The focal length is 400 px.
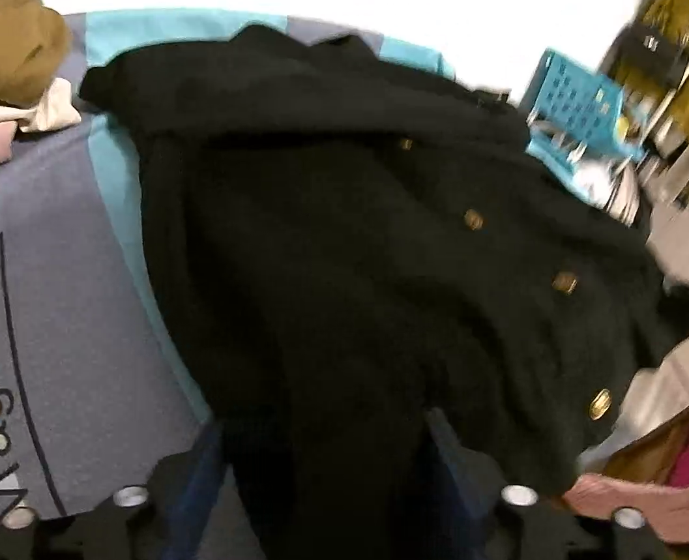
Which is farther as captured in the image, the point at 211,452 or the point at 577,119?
the point at 577,119

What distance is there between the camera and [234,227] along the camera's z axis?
17.7 cm

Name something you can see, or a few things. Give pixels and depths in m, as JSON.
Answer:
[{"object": "teal-and-grey printed mat", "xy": [15, 235], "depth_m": 0.151}, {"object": "black gold-buttoned woollen coat", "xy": [354, 235], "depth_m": 0.201}]

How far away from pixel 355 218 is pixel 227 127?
99mm

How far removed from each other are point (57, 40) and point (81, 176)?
0.106m

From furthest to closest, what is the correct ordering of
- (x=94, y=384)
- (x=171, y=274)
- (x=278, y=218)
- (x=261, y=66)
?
1. (x=261, y=66)
2. (x=278, y=218)
3. (x=171, y=274)
4. (x=94, y=384)

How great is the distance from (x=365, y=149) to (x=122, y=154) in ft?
0.552

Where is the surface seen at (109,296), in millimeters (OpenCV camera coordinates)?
(-103, 6, 152)

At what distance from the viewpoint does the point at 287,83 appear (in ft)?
0.832

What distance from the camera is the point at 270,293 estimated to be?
0.153 metres

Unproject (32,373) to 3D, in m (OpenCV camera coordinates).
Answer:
(-0.123, 0.034, 0.117)

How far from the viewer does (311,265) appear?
172 millimetres

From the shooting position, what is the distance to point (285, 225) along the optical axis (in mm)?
192

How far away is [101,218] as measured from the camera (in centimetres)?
17.8

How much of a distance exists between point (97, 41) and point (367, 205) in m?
0.372

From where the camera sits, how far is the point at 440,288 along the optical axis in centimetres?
19.0

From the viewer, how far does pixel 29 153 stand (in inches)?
7.29

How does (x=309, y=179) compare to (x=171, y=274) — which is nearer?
(x=171, y=274)
